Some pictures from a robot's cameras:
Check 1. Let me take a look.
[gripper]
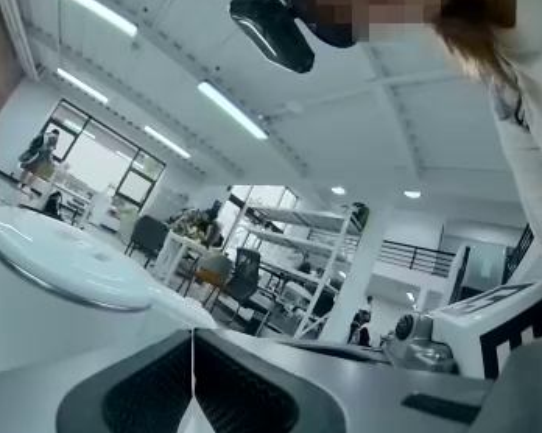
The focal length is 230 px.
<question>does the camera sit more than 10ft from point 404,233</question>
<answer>yep</answer>
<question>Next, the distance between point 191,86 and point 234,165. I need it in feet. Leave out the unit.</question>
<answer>8.0</answer>
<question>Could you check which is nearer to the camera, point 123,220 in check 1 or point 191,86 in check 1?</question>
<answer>point 191,86 in check 1</answer>
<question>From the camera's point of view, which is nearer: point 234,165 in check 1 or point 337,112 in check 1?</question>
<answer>point 337,112 in check 1</answer>
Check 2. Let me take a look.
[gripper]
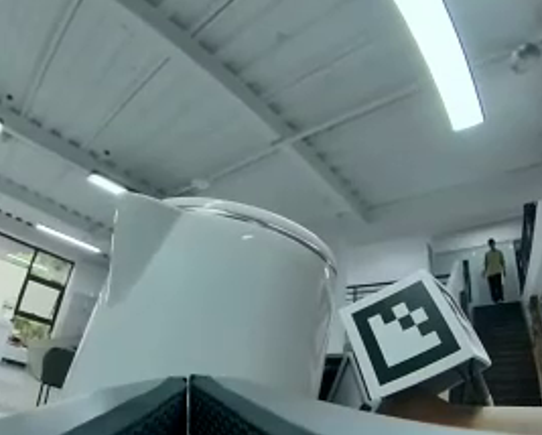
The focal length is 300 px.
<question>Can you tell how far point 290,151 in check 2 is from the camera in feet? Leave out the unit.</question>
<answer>8.5</answer>
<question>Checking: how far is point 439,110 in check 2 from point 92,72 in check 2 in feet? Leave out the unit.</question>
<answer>9.1</answer>
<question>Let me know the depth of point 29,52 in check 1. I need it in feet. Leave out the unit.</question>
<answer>7.7</answer>
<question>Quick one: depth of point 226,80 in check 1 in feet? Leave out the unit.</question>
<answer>9.6</answer>
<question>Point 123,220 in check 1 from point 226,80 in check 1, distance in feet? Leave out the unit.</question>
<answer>12.7</answer>
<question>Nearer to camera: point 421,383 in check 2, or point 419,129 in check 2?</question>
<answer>point 421,383 in check 2</answer>
